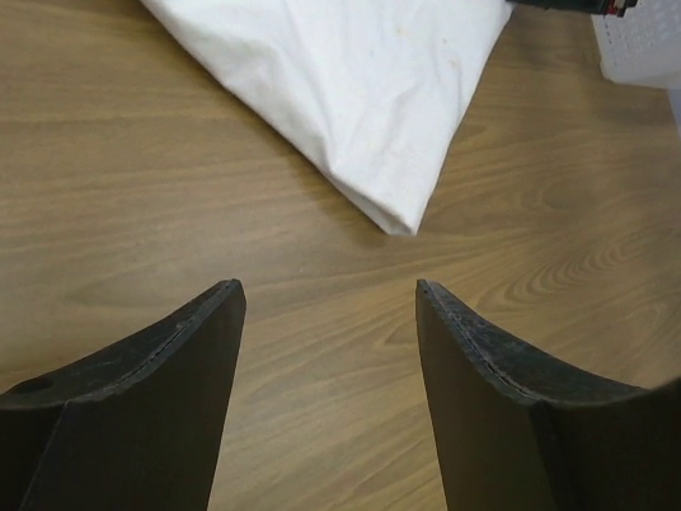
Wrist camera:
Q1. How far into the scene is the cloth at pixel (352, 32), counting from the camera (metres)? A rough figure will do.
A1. 0.32 metres.

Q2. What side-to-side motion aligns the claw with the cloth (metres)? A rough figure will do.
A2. 0.01 metres to the right.

